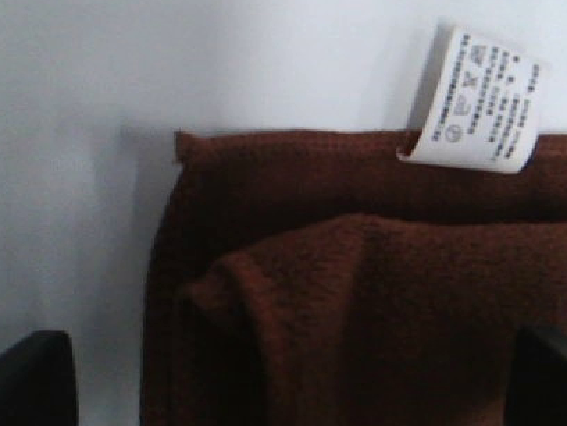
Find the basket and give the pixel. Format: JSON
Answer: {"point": null}
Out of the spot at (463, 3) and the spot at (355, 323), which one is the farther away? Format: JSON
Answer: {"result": "spot at (463, 3)"}
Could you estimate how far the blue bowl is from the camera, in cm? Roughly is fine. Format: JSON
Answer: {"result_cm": null}
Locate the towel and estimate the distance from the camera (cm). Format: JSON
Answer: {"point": [434, 354], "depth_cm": 13}
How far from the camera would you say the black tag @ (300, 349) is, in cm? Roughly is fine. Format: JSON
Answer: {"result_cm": null}
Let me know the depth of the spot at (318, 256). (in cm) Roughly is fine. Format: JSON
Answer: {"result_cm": 12}
